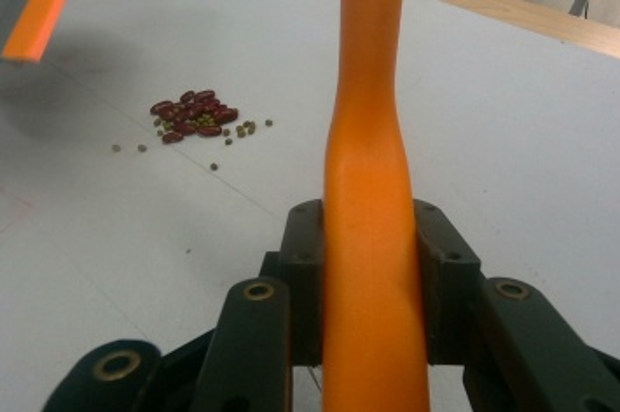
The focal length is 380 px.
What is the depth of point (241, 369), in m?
0.053
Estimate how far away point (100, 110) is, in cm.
28.3
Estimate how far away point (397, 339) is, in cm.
7.6
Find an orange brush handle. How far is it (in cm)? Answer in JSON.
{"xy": [376, 381], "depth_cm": 7.2}
